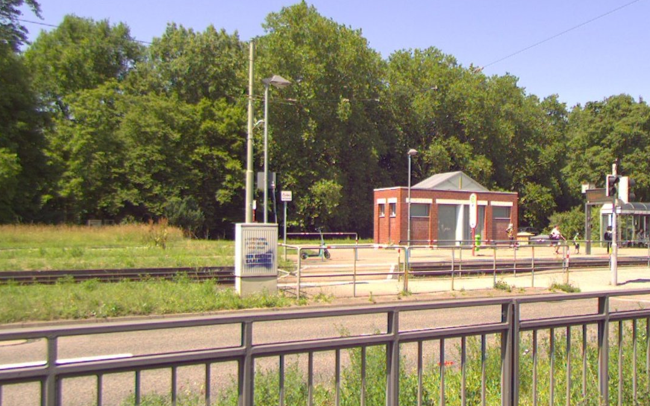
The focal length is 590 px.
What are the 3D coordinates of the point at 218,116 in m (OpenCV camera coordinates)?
(-9.26, -7.34, 54.23)

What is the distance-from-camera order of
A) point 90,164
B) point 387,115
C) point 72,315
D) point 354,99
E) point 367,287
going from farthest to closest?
point 387,115, point 354,99, point 90,164, point 367,287, point 72,315

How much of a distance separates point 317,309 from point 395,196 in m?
21.9

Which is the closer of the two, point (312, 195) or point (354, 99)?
point (312, 195)

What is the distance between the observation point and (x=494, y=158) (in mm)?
76161

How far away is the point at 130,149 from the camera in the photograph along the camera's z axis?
48925 millimetres

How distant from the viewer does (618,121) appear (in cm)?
5789

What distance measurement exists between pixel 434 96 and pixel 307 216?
68.3 ft

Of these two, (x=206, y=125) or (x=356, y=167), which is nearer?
(x=206, y=125)

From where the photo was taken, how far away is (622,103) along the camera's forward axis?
61.6 meters

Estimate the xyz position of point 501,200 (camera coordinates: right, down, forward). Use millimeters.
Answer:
(10814, -148, 35346)

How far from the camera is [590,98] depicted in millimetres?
65106

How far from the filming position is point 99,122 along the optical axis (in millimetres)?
58669

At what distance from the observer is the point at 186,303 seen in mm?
10609

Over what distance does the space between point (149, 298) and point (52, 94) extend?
65109 millimetres

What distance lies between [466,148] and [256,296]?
6101 centimetres

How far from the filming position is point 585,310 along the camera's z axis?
10423 millimetres

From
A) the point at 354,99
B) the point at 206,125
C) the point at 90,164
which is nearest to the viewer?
the point at 90,164

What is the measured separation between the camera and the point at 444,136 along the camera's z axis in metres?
67.2

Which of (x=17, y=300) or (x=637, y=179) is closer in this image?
(x=17, y=300)

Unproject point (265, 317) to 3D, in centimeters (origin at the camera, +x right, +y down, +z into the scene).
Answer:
(-97, 187, 1022)

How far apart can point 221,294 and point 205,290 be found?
361 mm

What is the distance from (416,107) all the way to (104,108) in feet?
107
